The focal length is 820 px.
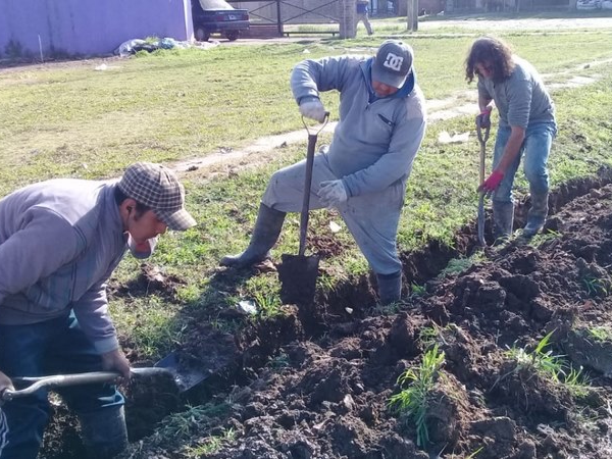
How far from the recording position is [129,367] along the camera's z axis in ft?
13.7

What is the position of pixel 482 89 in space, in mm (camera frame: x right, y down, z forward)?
(1507, -1194, 6953)

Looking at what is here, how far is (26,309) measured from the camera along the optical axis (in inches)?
148

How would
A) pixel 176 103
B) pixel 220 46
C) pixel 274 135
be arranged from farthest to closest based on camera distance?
pixel 220 46 → pixel 176 103 → pixel 274 135

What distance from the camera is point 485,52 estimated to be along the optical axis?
20.6ft

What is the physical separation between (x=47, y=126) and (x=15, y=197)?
29.3ft

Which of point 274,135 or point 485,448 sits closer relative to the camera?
point 485,448

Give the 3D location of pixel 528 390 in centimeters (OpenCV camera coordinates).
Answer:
(124, 89, 453)

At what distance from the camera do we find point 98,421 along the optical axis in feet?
14.2

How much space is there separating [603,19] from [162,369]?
35.1m

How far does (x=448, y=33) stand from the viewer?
95.6 feet

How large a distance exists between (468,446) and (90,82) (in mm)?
15064

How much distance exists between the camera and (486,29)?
107ft

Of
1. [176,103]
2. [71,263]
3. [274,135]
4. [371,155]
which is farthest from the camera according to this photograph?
[176,103]

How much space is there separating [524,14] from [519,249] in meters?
38.8

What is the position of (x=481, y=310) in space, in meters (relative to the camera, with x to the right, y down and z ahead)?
(1.17, 0.54, 5.41)

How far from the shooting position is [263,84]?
16.3 metres

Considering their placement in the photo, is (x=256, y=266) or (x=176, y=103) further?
(x=176, y=103)

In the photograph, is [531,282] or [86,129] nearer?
[531,282]

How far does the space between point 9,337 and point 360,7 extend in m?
27.7

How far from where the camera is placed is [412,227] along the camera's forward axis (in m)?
7.15

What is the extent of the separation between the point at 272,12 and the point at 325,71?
34.6 meters

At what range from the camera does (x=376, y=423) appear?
14.1ft
